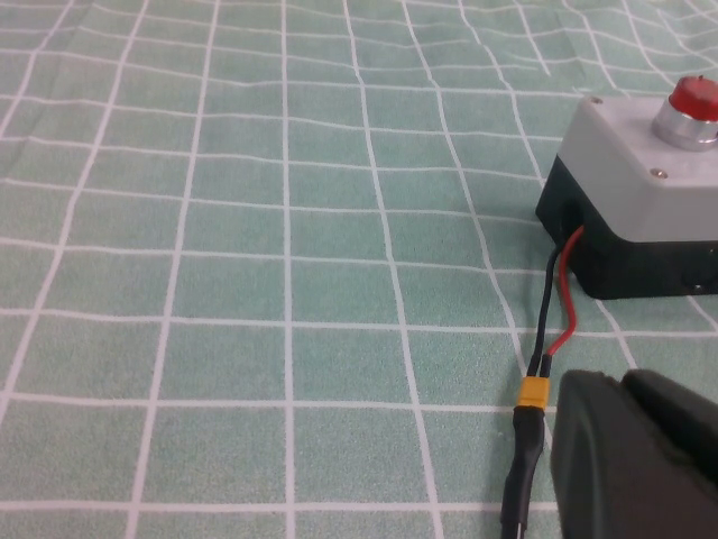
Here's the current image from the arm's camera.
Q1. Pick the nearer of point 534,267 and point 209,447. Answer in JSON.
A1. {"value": "point 209,447"}

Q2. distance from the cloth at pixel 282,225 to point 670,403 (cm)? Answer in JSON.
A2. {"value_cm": 24}

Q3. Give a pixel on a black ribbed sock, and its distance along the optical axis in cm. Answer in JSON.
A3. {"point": null, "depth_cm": null}

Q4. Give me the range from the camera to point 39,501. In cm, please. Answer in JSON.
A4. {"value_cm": 21}

